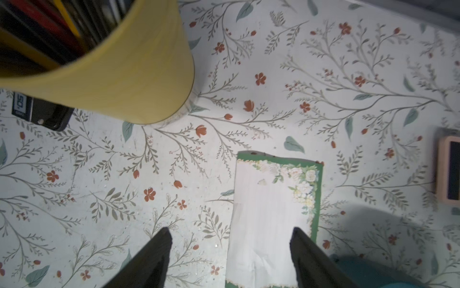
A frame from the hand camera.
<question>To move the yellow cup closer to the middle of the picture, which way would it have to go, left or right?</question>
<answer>right</answer>
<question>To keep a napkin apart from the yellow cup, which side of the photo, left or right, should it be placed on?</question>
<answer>right</answer>
